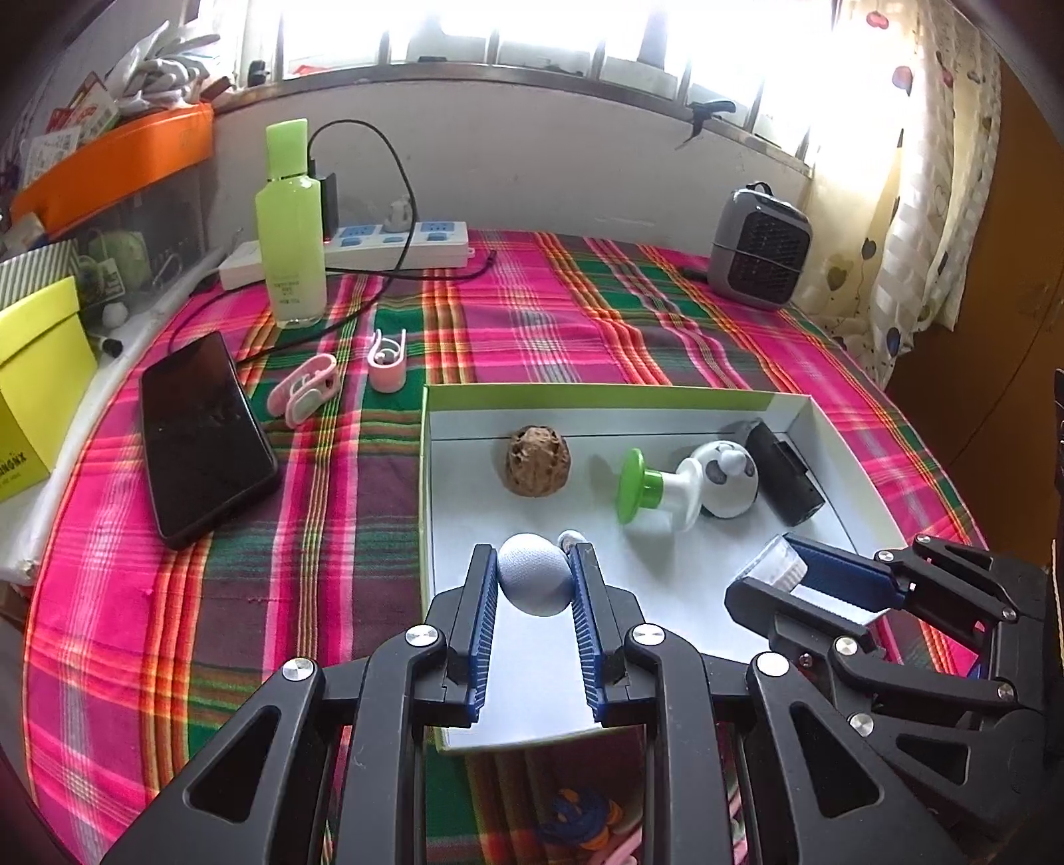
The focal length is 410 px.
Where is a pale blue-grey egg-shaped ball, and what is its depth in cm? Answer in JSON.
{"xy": [536, 583], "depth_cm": 10.6}
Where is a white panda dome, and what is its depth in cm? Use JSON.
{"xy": [725, 478], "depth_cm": 18.5}
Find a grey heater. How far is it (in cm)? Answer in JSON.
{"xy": [759, 250], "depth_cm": 35.0}
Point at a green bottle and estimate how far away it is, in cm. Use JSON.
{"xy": [291, 227], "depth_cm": 20.6}
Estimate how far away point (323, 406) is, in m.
0.206
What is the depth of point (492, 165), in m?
0.439
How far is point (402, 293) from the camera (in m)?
0.303
